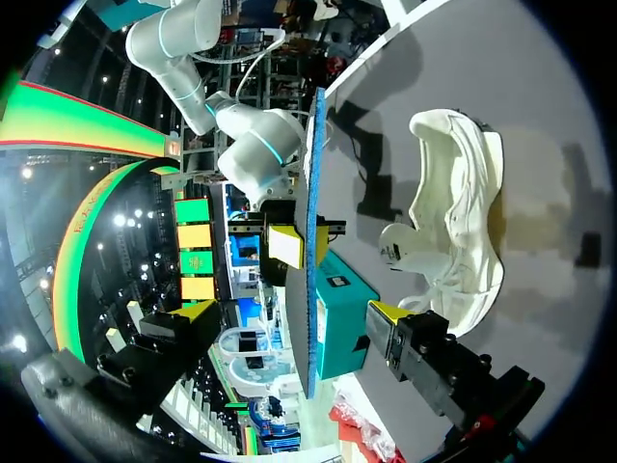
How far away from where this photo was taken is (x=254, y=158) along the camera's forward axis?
0.338 meters

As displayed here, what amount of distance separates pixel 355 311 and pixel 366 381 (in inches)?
11.30

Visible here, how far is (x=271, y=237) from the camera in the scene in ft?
0.534

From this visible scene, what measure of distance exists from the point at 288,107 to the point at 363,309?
246.6cm

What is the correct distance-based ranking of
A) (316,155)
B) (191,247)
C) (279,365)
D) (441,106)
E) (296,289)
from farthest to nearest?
(191,247)
(279,365)
(441,106)
(296,289)
(316,155)

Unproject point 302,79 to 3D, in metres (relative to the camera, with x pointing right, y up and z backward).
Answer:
(0.007, 1.849, -2.001)

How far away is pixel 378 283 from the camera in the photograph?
0.467 metres

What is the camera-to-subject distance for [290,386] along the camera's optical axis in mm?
3930

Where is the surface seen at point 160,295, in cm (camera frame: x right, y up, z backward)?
(-467.6, -214.7, -534.2)

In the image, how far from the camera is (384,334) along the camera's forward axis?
0.251 ft

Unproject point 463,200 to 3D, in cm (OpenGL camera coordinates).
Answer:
(14.6, 2.8, -14.0)

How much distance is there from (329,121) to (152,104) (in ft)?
22.543

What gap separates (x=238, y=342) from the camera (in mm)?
4906

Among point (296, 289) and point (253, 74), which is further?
point (253, 74)

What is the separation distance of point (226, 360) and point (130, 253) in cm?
392.7

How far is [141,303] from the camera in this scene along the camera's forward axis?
13.902ft

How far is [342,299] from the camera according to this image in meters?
0.454

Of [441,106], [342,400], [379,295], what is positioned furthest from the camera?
[342,400]

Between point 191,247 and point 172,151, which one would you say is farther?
point 191,247

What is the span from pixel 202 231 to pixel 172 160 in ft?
8.498

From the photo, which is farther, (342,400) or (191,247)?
(191,247)

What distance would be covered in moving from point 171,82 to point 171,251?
722.6cm

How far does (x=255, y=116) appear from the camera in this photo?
343mm
